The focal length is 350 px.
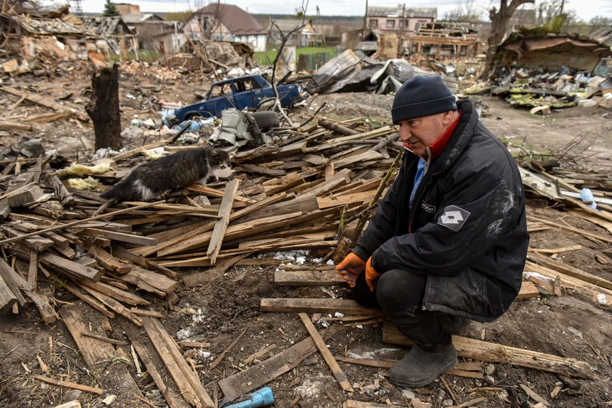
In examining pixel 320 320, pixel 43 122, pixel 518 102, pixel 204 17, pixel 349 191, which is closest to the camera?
pixel 320 320

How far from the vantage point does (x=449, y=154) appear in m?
2.26

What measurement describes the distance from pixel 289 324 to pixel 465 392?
4.82 feet

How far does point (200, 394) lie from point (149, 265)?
1.61 m

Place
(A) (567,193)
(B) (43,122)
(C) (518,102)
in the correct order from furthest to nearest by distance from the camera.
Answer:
(C) (518,102)
(B) (43,122)
(A) (567,193)

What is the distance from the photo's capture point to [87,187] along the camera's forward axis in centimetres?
463

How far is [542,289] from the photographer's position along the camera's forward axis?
11.3 ft

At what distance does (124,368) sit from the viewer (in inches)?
105

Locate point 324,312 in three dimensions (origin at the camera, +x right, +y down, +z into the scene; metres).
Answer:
(0.17, 1.01, 3.21)

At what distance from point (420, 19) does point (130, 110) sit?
68.6 meters

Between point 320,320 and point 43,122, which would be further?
point 43,122

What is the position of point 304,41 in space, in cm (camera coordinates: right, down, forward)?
(-23, -2781, 5906)

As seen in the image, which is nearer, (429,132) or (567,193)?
(429,132)

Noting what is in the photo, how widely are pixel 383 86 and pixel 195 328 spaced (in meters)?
15.6

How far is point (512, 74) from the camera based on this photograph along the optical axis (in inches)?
763

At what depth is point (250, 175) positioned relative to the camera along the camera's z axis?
200 inches

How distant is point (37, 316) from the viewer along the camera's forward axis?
297 cm

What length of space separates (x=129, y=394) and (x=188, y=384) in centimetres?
40

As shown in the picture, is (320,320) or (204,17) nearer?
(320,320)

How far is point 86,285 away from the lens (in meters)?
3.29

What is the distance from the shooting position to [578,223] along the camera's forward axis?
4.89m

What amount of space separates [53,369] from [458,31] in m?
42.0

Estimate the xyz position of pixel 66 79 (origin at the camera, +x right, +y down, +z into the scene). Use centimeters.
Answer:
(-1157, -603, 1672)
